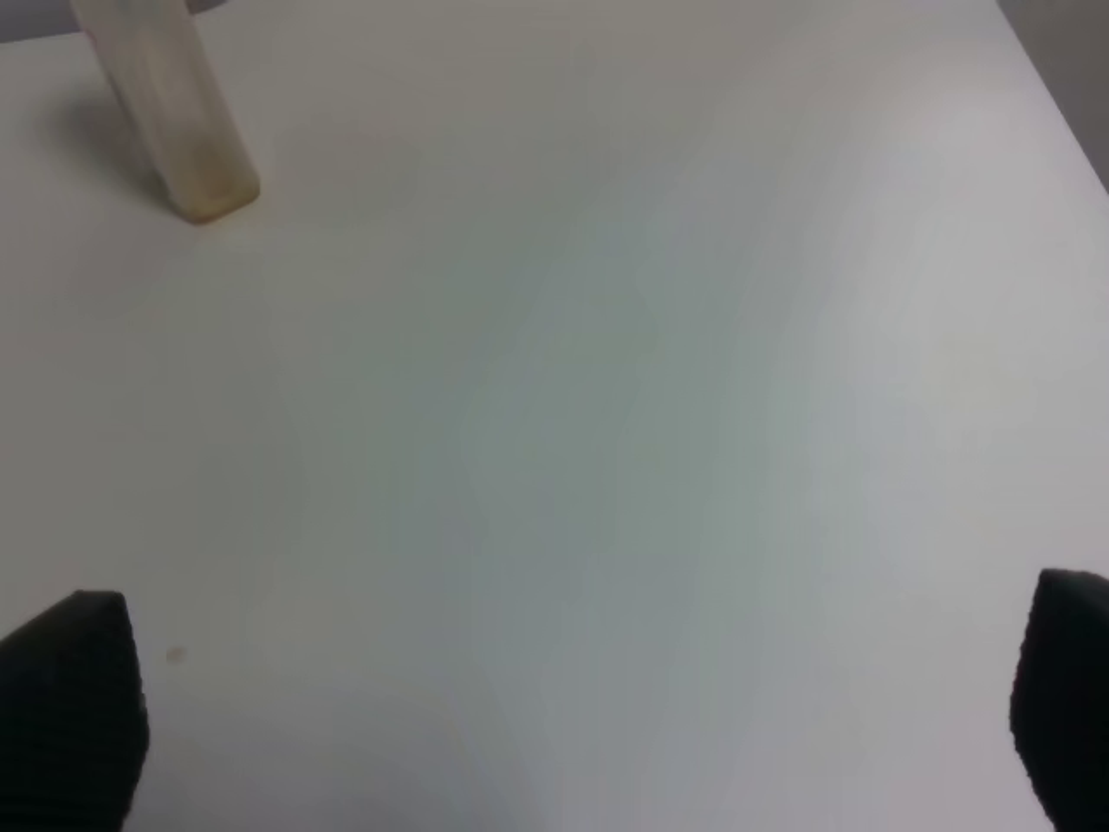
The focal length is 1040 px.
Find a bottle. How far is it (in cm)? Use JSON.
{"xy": [170, 113], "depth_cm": 46.4}
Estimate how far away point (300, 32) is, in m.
0.608
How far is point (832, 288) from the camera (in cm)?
45.4
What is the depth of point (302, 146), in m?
0.542
